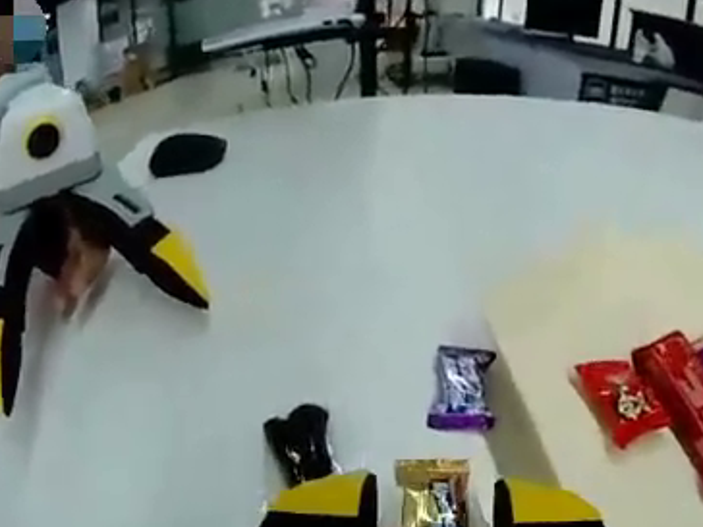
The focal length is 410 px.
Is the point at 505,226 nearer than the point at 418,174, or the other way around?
the point at 505,226

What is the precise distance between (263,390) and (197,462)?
0.152 ft

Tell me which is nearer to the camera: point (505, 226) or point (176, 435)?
point (176, 435)

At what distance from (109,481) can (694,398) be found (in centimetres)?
26.1

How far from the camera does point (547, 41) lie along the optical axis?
2097 mm

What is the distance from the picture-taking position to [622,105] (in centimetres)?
169.6

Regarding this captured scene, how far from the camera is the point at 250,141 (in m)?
0.48

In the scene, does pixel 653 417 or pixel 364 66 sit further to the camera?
pixel 364 66

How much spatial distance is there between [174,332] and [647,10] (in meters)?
4.33

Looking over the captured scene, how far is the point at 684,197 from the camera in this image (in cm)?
31.5

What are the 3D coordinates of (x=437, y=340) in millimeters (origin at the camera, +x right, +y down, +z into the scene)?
(42, 38, 196)

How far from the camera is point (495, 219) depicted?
0.29 meters

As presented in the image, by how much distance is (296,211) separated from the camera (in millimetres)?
316

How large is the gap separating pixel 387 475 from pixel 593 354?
0.375 ft

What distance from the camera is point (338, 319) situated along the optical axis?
0.704 feet

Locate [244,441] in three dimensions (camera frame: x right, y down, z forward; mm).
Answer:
(-48, 74, 159)

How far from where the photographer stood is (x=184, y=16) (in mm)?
4317
